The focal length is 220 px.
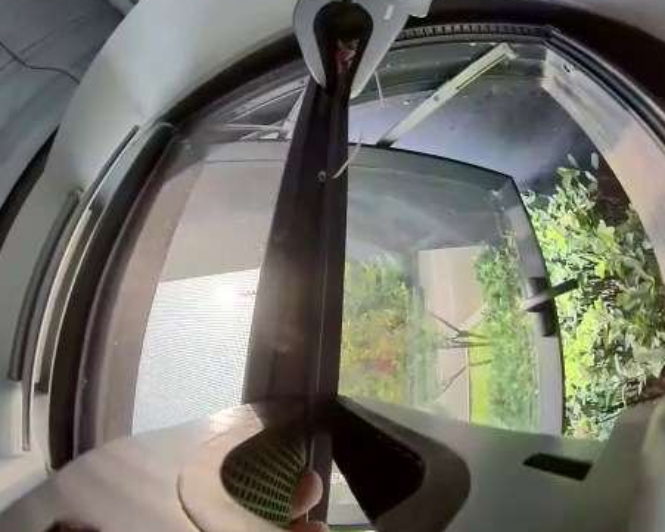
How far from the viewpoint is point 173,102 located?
383 mm

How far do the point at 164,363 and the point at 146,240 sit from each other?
21.9 centimetres

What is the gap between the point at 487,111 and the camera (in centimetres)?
41.1

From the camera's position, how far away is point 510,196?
18.28 inches

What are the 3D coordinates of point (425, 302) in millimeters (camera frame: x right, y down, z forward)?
(164, 63, 373)

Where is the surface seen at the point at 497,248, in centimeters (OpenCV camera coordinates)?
(37.0, -4.6, 44.0)

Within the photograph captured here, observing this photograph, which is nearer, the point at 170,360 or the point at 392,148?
the point at 170,360

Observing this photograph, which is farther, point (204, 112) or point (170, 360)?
point (204, 112)

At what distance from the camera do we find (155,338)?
0.301 m

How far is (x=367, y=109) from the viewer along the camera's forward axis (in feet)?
1.333

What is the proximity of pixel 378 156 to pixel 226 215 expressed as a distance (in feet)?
1.142

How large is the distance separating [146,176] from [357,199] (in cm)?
43.2

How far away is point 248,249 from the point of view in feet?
1.281

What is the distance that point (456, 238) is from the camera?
0.441 m

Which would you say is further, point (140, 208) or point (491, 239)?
point (491, 239)

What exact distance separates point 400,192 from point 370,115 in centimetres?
17.4

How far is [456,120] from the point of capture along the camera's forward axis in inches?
17.54
